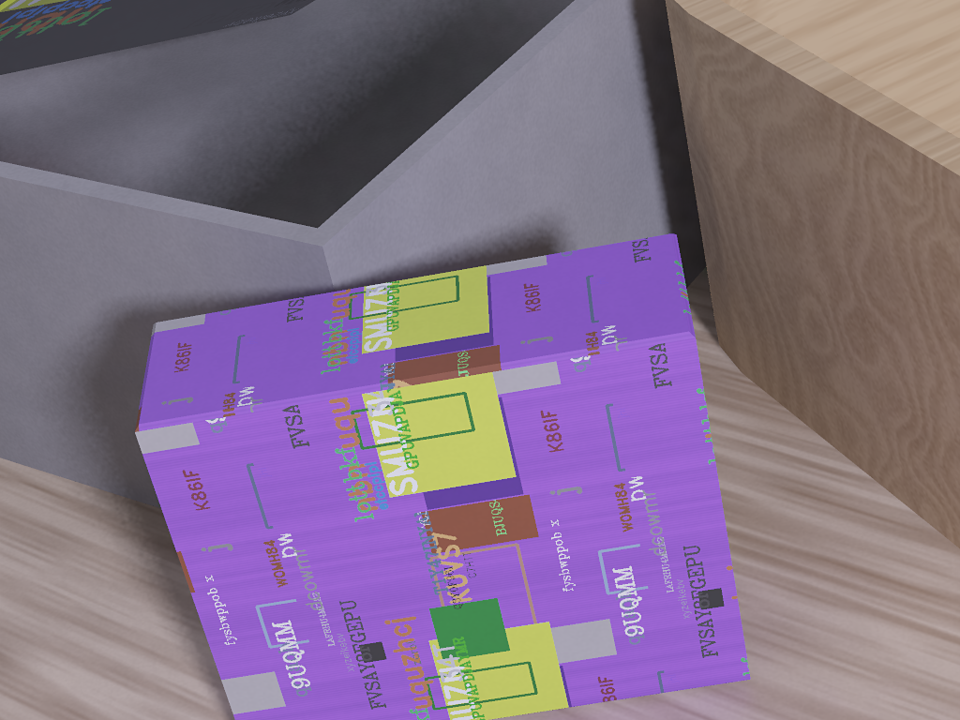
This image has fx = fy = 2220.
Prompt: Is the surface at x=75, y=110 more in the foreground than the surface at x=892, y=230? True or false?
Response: false

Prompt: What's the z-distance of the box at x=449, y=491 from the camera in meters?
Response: 0.343 metres

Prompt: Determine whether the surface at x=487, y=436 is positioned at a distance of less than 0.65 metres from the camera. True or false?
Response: true

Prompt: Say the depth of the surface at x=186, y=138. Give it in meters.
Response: 0.557 metres

